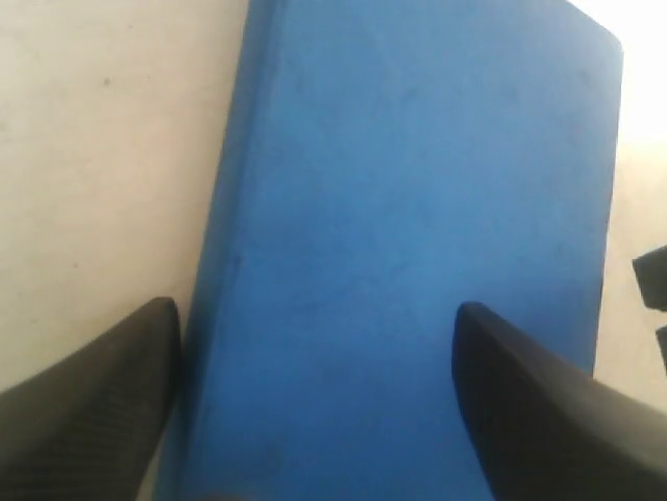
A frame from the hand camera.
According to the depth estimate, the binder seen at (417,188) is 13.9 cm from the camera.
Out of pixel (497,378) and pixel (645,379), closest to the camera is pixel (497,378).
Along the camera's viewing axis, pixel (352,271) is 12.8 cm out.
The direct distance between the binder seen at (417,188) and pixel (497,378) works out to 5.6 cm.
